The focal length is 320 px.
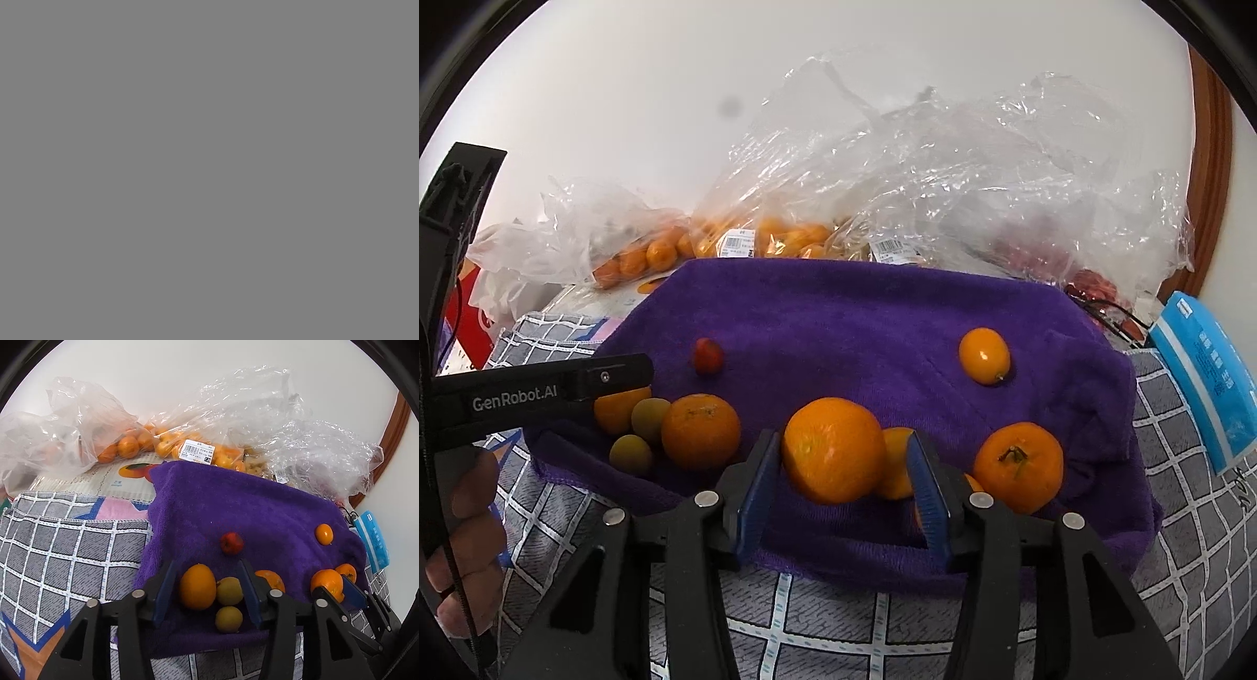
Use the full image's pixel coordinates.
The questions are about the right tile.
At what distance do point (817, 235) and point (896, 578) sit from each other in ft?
0.973

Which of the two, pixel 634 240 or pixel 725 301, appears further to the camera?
pixel 634 240

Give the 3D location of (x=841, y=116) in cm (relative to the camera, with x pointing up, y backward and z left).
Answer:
(23.3, -25.2, 0.3)

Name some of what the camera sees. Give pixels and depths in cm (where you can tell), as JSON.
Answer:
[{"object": "blue packet", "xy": [1210, 377]}, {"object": "kumquat", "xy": [985, 356], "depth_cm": 18.0}, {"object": "purple towel", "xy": [864, 325], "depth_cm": 23.5}, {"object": "small red fruit", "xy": [708, 356], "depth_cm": 19.6}]

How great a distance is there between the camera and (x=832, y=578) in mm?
106

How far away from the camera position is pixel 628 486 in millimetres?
109

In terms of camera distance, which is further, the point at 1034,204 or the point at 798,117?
the point at 798,117

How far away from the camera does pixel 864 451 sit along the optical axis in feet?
0.336

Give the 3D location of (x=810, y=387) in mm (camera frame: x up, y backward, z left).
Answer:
(-19, -195, 21)

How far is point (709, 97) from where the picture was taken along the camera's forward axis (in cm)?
28.6

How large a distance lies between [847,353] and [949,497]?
148 mm

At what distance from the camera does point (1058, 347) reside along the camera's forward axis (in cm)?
17.7

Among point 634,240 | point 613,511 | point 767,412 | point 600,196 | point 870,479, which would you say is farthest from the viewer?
point 634,240

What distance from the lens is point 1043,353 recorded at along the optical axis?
0.191 metres

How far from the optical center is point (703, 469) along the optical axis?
0.141 meters

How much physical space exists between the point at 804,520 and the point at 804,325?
0.476ft

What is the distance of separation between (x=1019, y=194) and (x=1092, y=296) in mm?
127

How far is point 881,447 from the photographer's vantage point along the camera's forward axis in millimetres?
107
